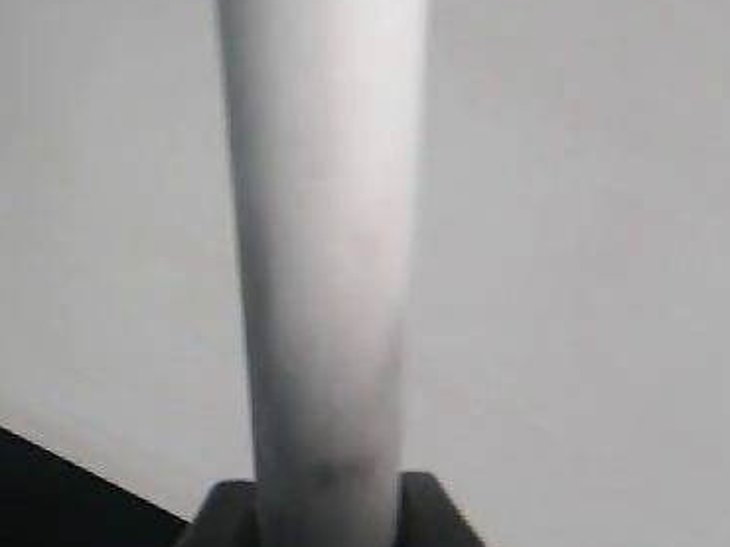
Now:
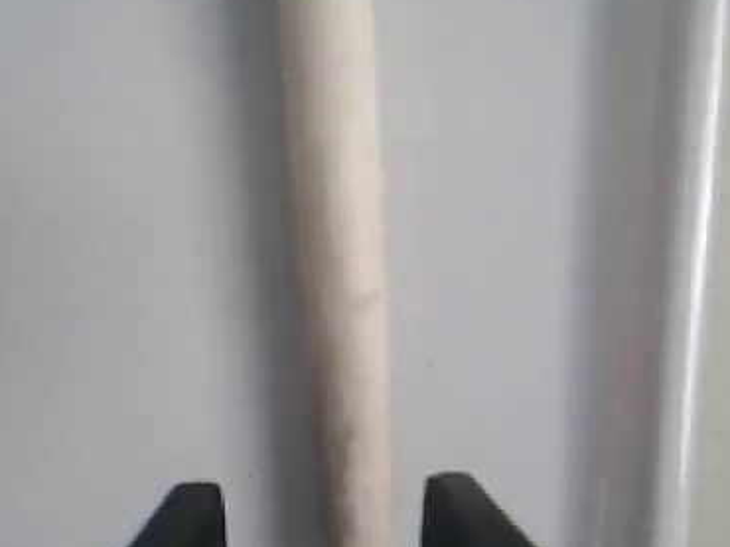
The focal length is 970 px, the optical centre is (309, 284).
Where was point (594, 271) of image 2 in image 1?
out of view
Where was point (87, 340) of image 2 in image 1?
out of view
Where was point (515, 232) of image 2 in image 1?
out of view
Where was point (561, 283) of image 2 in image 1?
out of view
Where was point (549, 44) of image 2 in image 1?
out of view
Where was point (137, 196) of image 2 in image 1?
out of view
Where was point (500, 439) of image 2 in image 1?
out of view
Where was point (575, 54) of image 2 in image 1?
out of view
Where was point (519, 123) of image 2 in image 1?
out of view
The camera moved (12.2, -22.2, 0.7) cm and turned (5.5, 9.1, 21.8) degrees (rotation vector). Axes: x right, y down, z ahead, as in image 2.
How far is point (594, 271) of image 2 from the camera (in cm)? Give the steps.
In image 1: out of view, so can't triangulate
Depth: about 17.8 cm
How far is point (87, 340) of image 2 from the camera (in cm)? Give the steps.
In image 1: out of view, so can't triangulate
Depth: about 18.2 cm
